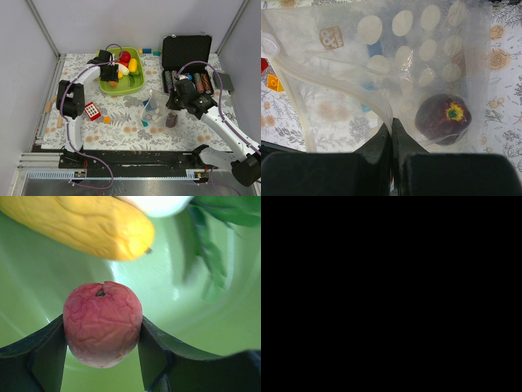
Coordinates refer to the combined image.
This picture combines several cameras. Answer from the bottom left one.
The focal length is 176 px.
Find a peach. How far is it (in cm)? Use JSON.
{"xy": [102, 318], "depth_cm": 10.5}
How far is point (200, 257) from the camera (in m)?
0.196
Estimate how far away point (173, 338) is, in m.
0.094
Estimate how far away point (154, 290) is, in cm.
20.1
